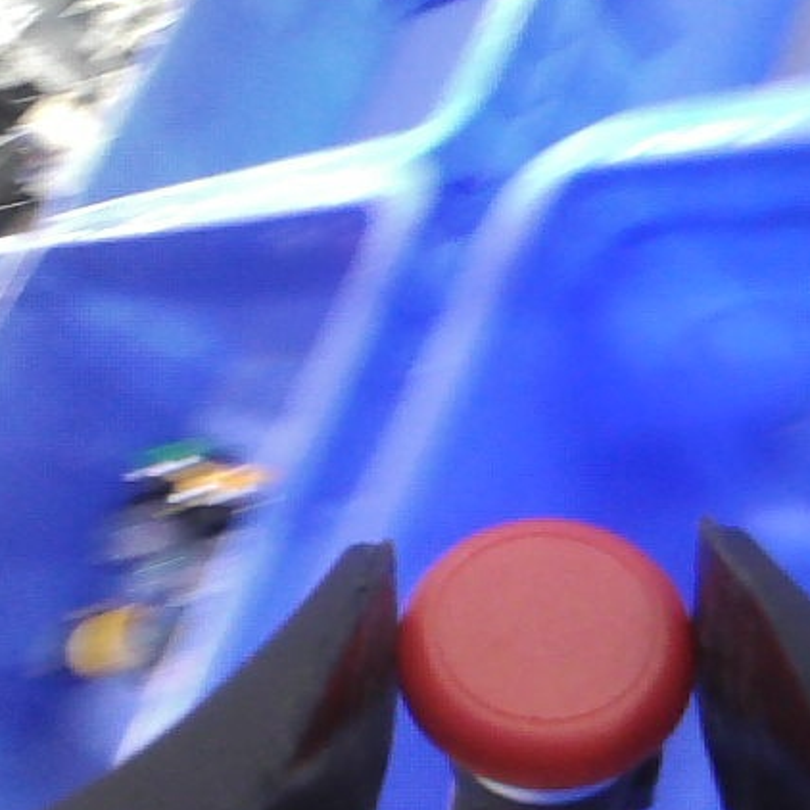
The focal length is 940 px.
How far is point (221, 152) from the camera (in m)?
0.61
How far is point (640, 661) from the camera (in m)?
0.10
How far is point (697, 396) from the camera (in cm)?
30.6
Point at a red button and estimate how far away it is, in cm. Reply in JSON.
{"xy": [544, 643], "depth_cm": 9.9}
